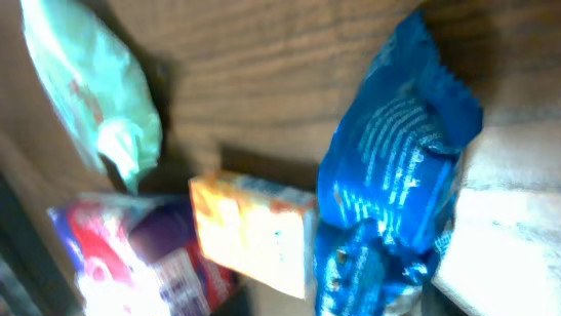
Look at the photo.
- After rotating the image 180 degrees, does the blue Oreo pack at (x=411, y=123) appear to the left of the green packet at (x=89, y=72)?
A) no B) yes
- B) yes
- Which way would a fan aimed from the green packet at (x=89, y=72) at the blue Oreo pack push the air, right or left as seen by the camera?
A) right B) left
- A) right
- If a level laser beam moves upward across the image from its bottom, which of the blue Oreo pack or the green packet at (x=89, y=72) does it cross first?
A) the blue Oreo pack B) the green packet
- A) the blue Oreo pack
